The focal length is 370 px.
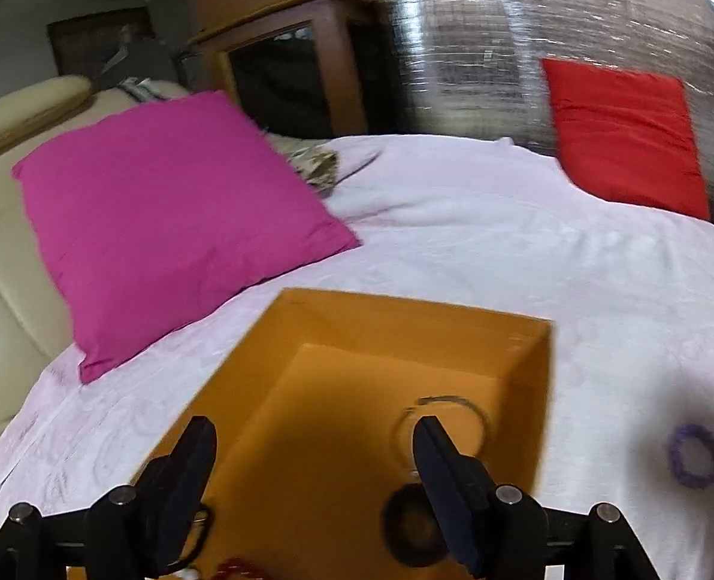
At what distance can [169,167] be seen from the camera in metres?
0.400

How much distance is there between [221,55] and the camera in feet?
2.639

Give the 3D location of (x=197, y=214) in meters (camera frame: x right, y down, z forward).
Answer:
(-0.179, -0.090, 0.390)

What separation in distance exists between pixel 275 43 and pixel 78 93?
48.0 cm

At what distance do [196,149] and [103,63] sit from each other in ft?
14.758

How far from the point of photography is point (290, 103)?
2.823 feet

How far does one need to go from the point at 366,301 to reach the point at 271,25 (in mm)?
831

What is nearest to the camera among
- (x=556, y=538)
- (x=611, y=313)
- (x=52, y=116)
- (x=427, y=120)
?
(x=556, y=538)

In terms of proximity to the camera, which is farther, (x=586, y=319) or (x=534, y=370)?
(x=586, y=319)

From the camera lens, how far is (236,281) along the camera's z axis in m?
0.406

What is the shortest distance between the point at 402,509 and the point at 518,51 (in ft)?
3.270

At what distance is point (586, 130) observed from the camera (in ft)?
2.103

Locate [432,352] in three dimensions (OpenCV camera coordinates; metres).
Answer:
(0.055, 0.044, 0.258)

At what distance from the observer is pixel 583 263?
1.227 feet

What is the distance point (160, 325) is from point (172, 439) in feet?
0.689

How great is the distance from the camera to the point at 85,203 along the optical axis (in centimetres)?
34.0

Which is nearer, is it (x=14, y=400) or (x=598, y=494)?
(x=598, y=494)

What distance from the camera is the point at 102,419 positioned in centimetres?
27.9

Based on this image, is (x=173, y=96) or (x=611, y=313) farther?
(x=173, y=96)

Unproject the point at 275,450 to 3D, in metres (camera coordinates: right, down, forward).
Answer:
(-0.054, 0.109, 0.230)

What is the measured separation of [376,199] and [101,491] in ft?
1.716

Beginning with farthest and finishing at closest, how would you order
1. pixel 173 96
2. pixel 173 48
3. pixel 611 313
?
pixel 173 48
pixel 173 96
pixel 611 313

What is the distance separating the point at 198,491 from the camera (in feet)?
0.267
